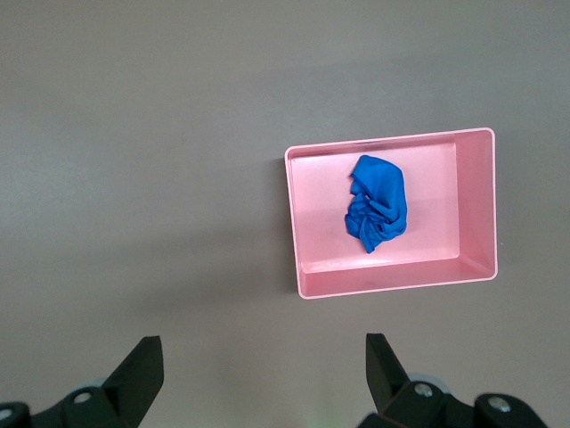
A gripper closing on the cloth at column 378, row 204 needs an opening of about 9.6 cm.
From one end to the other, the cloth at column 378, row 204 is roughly 16.2 cm.
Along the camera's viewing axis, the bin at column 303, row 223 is 63.2 cm out.
